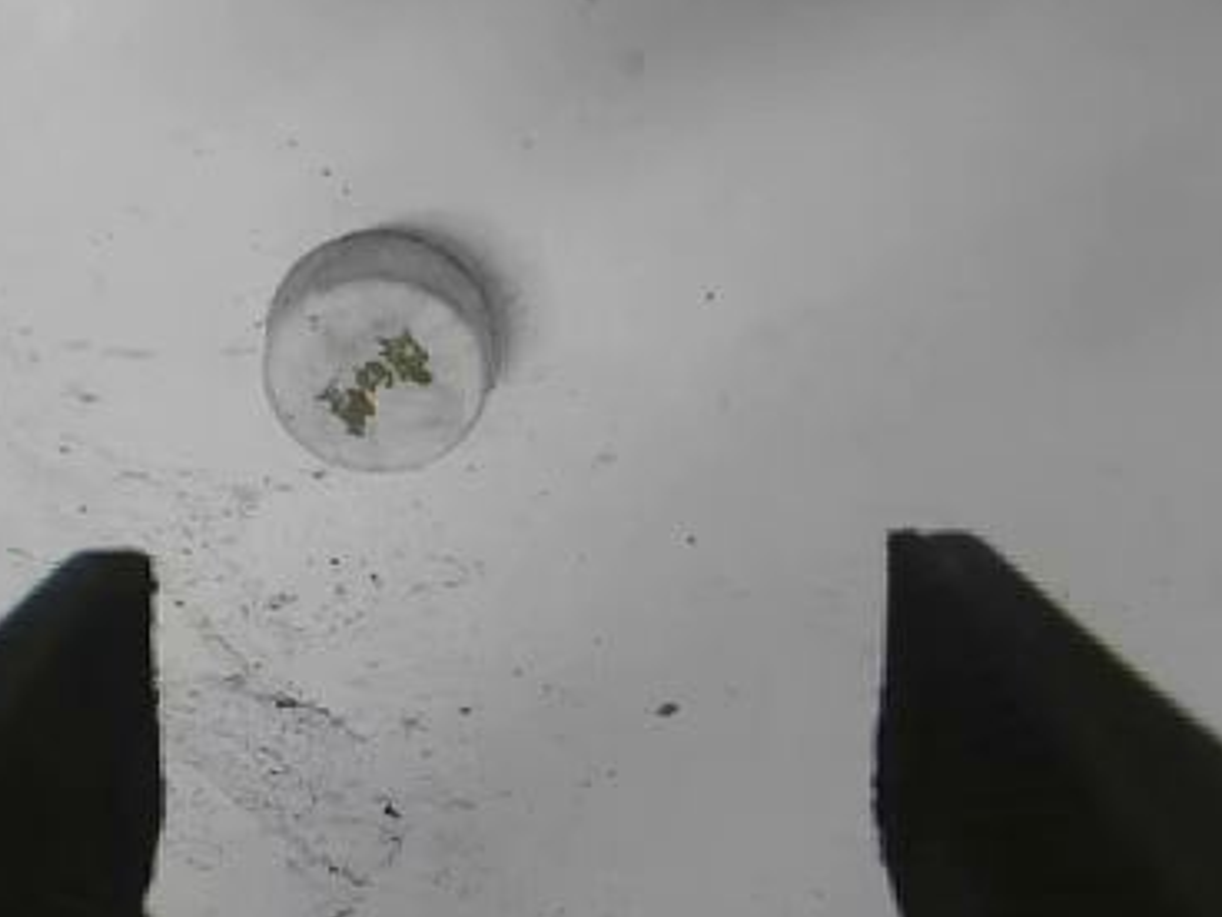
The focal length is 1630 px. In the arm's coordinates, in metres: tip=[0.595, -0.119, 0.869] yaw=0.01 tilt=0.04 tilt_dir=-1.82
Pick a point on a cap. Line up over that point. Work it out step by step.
Cap: pixel (383, 343)
Where the gripper would land: (524, 195)
Offset right in the image ~ -0.017 m
Offset up in the image ~ -0.015 m
Image right, in the arm's axes = (cos(yaw), sin(yaw)) = (cos(0.01), sin(0.01)) = (1.000, 0.010)
Image up, in the arm's axes = (-sin(yaw), cos(yaw)) = (-0.010, 1.000)
Move = offset right * image right + offset up * image up = -0.017 * (1.000, 0.010) + (-0.015) * (-0.010, 1.000) = (-0.017, -0.015) m
Goal = tip + move = (0.595, -0.119) + (-0.017, -0.015) = (0.578, -0.134) m
Length of the move = sqrt((-0.017)**2 + (-0.015)**2) = 0.023 m
Lined up to begin with (within 0.02 m)? 0.023 >= 0.02, so no
